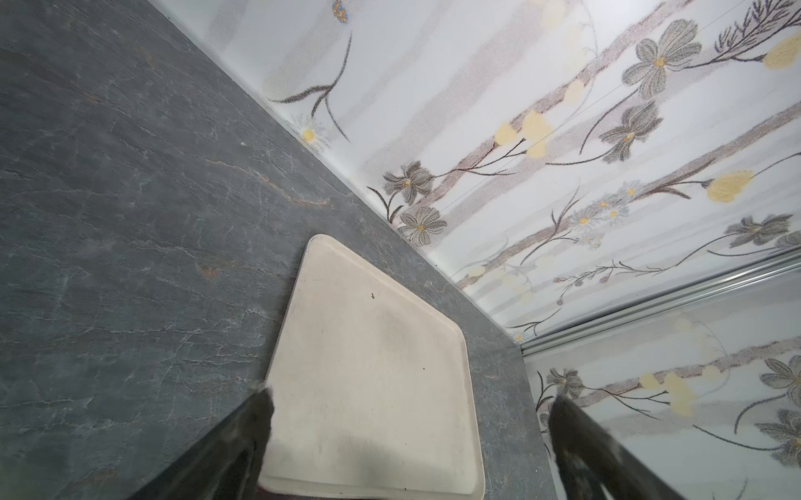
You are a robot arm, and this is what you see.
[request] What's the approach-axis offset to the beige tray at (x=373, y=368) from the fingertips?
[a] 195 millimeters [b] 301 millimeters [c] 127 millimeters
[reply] a
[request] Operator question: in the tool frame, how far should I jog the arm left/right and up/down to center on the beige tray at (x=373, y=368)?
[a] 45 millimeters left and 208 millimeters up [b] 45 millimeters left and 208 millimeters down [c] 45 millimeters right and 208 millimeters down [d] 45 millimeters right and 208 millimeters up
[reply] b
